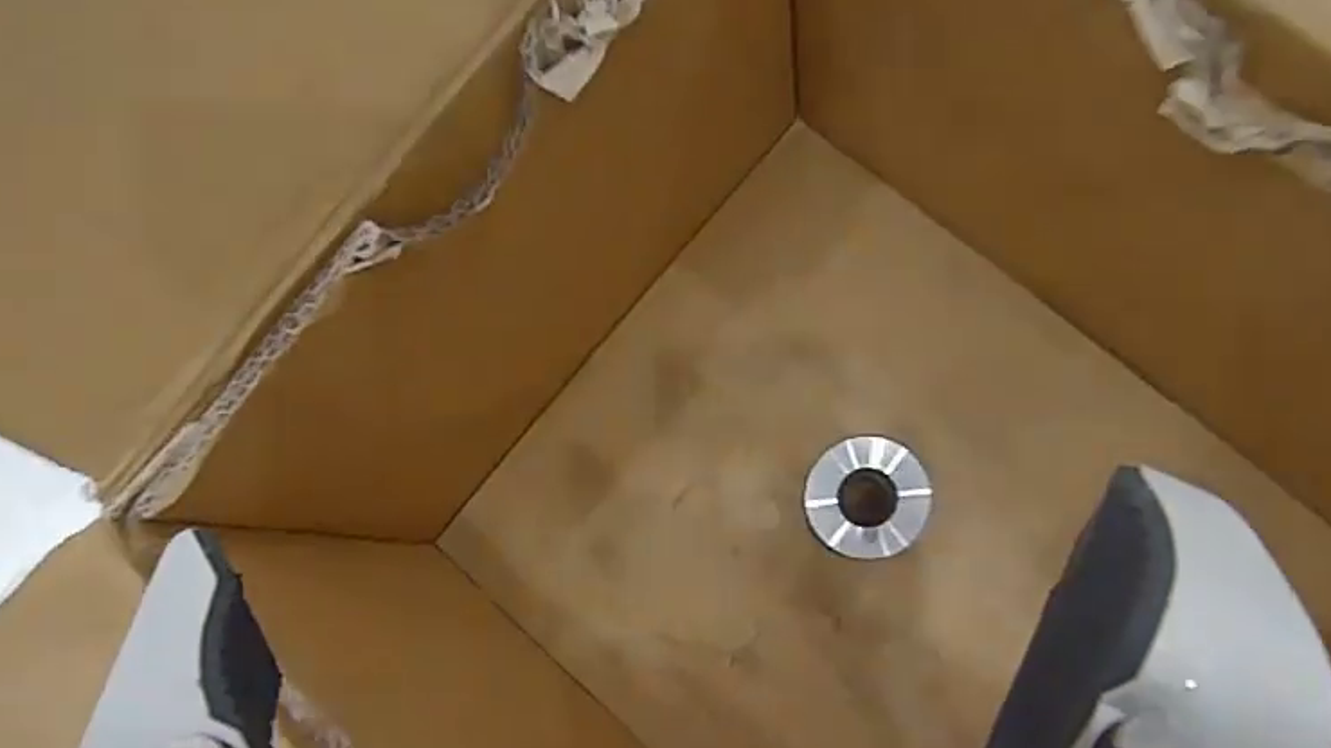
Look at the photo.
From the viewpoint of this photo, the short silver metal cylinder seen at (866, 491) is 316 mm away.
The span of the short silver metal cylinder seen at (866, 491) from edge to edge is 46 mm.
